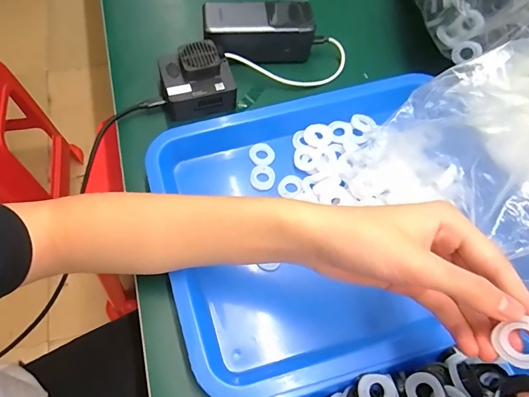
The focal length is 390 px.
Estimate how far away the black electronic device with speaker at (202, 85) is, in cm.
43.5
